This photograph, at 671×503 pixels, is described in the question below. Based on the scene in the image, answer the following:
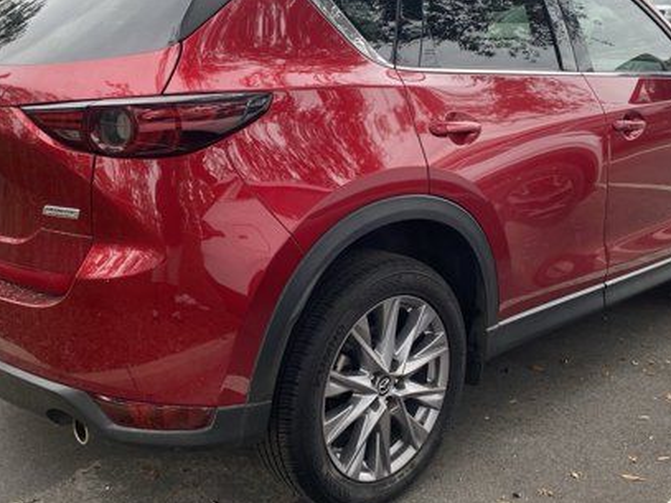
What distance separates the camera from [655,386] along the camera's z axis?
3.51 m

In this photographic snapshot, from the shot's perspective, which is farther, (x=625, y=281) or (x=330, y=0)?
(x=625, y=281)

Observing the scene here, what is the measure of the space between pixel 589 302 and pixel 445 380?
2.81ft

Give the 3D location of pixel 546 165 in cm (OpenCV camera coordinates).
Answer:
(73, -30, 288)

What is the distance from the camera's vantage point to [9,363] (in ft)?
7.48

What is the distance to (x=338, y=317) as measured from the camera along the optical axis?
232cm

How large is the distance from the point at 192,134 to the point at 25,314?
26.5 inches

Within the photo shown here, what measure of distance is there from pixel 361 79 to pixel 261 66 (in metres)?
0.33

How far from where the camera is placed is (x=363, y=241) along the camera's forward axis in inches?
97.7

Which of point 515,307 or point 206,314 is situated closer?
point 206,314

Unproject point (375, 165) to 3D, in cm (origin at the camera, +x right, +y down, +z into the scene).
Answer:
(11, -24, 231)

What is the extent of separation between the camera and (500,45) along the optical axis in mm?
2850

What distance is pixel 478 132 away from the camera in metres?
2.63

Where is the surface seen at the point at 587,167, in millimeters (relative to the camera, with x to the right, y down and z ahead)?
(925, -310, 3072)

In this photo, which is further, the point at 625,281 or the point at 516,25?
the point at 625,281

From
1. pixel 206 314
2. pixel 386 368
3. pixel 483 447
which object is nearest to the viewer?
pixel 206 314

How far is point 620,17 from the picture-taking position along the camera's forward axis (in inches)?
137

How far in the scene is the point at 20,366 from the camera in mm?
2255

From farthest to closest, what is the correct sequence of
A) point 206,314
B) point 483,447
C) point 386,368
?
point 483,447 → point 386,368 → point 206,314

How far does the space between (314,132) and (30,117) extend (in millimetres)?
729

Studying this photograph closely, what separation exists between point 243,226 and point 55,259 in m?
0.50

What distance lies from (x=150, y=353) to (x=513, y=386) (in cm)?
187

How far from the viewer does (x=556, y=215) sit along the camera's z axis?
297 cm
